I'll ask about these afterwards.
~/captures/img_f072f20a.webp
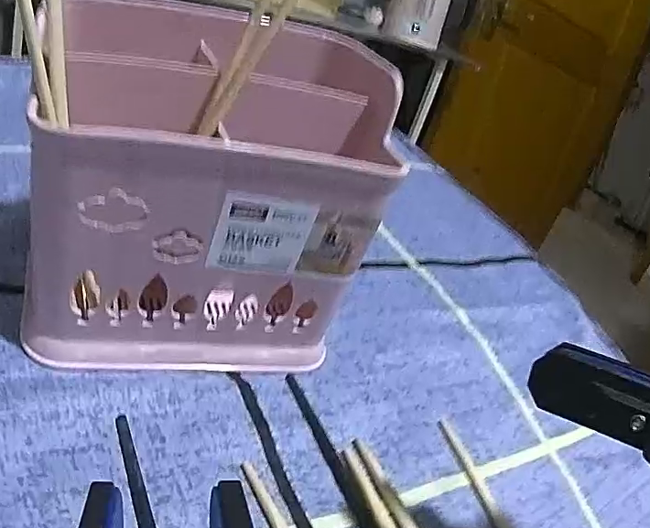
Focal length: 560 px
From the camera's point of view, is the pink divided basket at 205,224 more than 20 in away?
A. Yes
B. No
B
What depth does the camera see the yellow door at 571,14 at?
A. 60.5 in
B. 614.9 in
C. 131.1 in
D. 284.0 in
A
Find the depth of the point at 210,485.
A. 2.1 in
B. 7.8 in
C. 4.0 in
B
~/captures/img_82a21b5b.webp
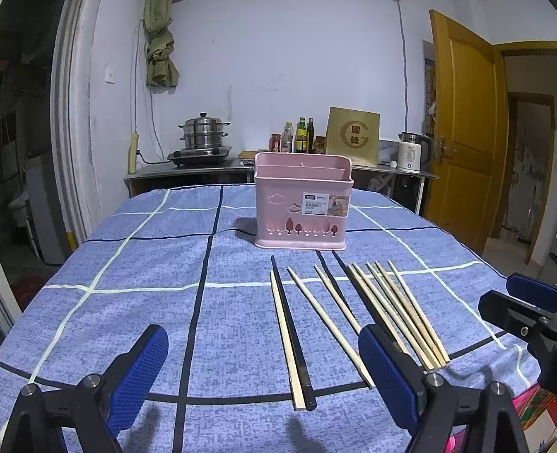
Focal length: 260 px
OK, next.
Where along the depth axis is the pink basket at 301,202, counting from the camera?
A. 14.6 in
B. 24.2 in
A
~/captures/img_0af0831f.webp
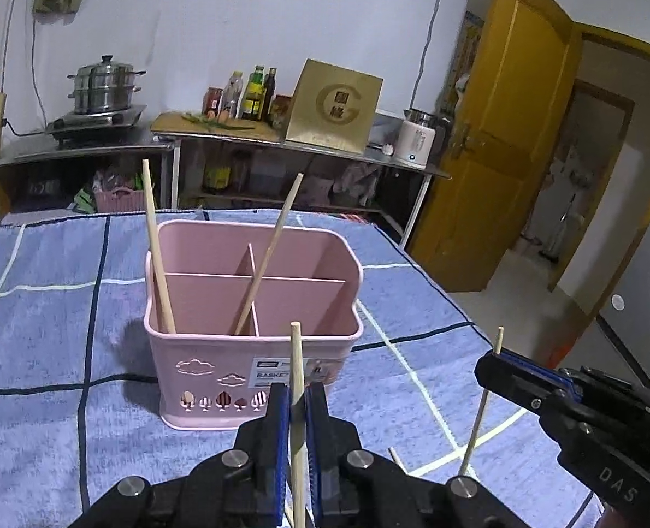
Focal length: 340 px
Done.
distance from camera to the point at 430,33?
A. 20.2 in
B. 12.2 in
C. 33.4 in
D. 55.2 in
D
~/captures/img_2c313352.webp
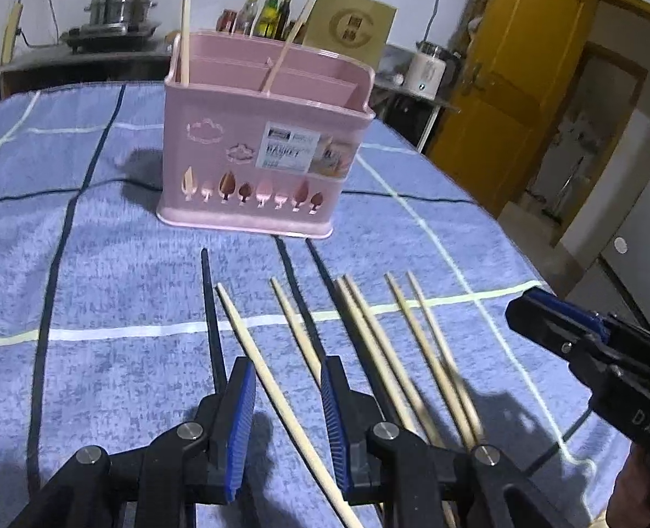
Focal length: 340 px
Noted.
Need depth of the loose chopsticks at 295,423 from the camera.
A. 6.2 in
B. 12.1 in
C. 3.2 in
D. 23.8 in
A
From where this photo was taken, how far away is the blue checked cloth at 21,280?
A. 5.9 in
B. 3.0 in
A
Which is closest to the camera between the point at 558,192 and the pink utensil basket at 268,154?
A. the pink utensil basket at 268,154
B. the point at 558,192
A
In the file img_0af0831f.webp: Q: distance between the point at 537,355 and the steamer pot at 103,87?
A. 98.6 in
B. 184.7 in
A
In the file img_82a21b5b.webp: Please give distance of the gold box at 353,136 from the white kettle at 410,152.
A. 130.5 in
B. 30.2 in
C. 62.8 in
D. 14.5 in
D
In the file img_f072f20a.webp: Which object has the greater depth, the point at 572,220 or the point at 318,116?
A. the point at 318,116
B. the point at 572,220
B
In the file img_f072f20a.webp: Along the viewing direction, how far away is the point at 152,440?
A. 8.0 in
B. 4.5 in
A
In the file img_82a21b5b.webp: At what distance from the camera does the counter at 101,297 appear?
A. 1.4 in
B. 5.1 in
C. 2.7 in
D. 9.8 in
D
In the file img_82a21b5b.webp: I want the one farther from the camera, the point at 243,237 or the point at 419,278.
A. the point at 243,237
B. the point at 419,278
A
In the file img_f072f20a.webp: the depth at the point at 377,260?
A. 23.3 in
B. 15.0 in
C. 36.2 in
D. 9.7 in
B
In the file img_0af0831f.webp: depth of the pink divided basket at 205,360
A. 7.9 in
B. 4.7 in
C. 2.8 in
A
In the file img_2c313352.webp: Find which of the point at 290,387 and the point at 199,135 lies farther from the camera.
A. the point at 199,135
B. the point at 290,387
A
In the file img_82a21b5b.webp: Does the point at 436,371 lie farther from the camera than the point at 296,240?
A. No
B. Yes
A
